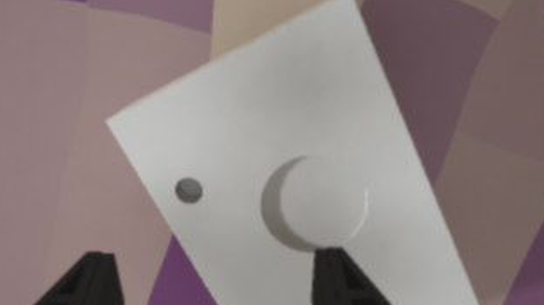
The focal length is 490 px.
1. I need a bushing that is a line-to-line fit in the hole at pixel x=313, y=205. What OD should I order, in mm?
37
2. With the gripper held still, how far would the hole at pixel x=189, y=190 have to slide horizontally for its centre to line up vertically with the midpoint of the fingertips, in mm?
22
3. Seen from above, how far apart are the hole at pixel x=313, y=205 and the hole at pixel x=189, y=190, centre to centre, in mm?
43
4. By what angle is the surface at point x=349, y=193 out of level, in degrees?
0
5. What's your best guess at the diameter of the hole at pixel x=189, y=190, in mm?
10
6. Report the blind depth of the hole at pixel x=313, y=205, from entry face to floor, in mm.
4
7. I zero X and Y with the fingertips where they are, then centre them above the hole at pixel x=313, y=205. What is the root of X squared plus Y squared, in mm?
28
